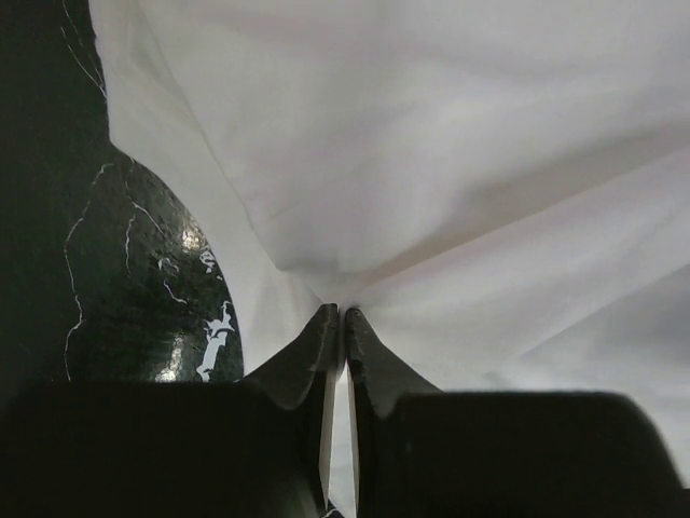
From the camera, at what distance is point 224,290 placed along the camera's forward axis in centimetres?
18.1

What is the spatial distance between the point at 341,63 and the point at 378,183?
4.3 centimetres

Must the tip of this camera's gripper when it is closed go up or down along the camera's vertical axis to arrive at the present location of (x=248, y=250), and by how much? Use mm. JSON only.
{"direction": "up", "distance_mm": 24}

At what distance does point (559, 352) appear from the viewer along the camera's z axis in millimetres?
206

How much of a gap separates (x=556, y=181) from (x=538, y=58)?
0.05 metres

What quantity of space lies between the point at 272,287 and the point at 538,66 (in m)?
0.13

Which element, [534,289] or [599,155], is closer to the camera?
[599,155]

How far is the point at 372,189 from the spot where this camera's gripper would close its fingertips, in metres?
0.05

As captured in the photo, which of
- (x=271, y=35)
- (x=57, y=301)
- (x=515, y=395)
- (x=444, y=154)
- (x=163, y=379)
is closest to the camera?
(x=515, y=395)

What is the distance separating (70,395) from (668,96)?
0.619ft

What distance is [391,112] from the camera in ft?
0.47

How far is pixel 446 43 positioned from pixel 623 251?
0.385 feet

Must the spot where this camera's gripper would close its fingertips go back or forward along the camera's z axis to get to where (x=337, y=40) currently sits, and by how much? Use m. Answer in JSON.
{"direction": "back", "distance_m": 0.023}

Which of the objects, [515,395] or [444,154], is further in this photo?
[444,154]

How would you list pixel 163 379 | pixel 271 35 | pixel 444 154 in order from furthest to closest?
pixel 163 379
pixel 444 154
pixel 271 35

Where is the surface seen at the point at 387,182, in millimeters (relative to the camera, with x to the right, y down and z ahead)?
(15, -29, 155)

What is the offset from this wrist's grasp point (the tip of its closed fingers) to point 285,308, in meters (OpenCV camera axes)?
(-0.025, 0.000, 0.035)

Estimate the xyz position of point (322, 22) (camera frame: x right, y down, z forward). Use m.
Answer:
(-0.007, -0.071, 0.123)

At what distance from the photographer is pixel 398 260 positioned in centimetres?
17.2

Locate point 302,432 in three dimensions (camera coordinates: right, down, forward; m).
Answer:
(-0.005, 0.021, 0.052)

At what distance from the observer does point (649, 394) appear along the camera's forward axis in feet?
0.74

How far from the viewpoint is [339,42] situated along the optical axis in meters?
0.13

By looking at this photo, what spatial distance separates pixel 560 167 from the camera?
0.521ft

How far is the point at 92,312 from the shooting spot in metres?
0.18

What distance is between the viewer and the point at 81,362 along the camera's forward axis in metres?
0.20

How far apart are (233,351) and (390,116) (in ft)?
0.41

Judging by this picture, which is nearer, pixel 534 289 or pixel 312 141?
pixel 312 141
